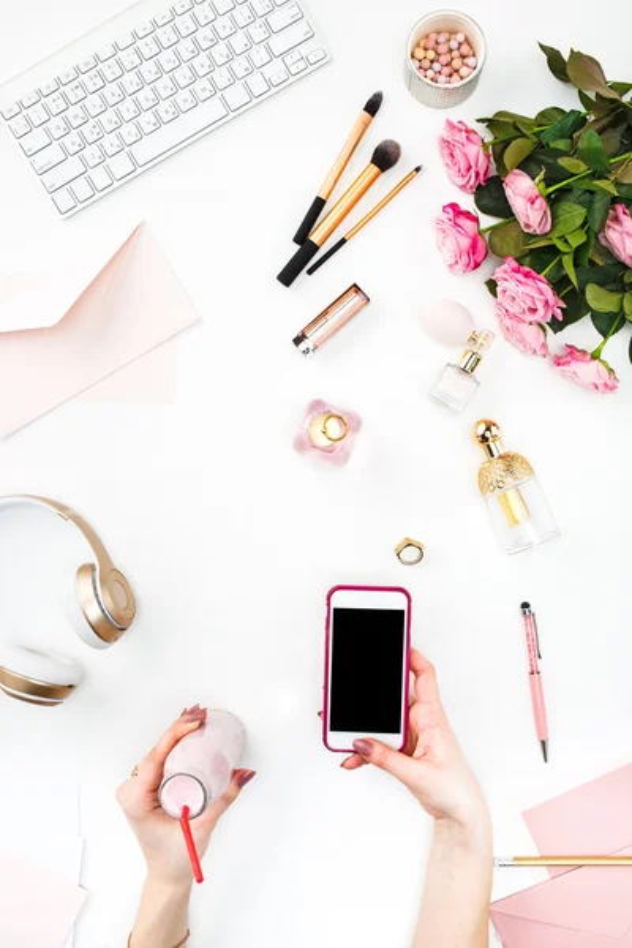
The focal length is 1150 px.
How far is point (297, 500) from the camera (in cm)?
105.0
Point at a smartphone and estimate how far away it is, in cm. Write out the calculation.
Position in the image: (367, 665)
Endpoints: (351, 752), (370, 586)
Size in the image = sqrt((370 - 351)^2 + (752 - 586)^2) = 167 px
Physical size: about 14.3 cm
Depth = focal length * physical size / size in the image = 1150 * 14.3 / 167 = 98.5 cm
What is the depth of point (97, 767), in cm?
104.5
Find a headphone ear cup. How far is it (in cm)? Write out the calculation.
Position in the image: (81, 616)
Endpoints: (67, 582), (98, 648)
Size in the image = sqrt((98 - 67)^2 + (648 - 582)^2) = 73 px
Physical size: about 6.3 cm
Depth = focal length * physical size / size in the image = 1150 * 6.3 / 73 = 99.2 cm
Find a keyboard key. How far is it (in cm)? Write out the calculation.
Position in the image: (179, 131)
Endpoints: (135, 158), (223, 105)
Size in the image = sqrt((223 - 135)^2 + (158 - 105)^2) = 103 px
Physical size: about 9.4 cm
Depth = focal length * physical size / size in the image = 1150 * 9.4 / 103 = 105.0 cm
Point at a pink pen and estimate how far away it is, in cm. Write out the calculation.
Position in the image: (536, 677)
Endpoints: (526, 602), (545, 762)
Size in the image = sqrt((545 - 526)^2 + (762 - 602)^2) = 161 px
Physical size: about 14.5 cm
Depth = focal length * physical size / size in the image = 1150 * 14.5 / 161 = 103.6 cm
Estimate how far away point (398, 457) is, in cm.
105.3
